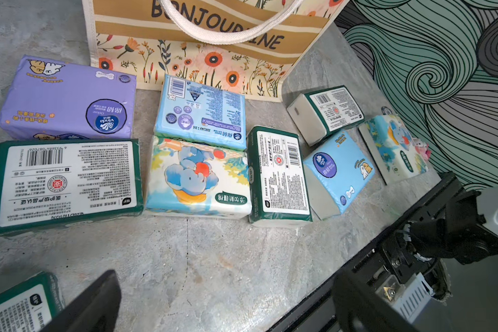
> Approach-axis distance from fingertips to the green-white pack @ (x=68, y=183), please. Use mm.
141 millimeters
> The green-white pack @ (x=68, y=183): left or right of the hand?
Left
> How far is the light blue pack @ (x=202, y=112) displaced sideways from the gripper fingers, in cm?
3.6 centimeters left
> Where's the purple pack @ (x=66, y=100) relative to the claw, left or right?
Left
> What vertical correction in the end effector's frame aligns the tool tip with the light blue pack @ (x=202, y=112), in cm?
2.9 centimeters down
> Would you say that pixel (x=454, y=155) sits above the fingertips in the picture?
Yes
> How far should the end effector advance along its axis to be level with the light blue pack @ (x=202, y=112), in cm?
26.4 centimeters
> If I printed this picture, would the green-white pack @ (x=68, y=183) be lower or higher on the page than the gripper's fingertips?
Higher
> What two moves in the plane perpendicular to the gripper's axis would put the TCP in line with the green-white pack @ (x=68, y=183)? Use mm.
168 millimeters left, then 59 millimeters down
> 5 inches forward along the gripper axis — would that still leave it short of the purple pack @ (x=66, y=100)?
Yes
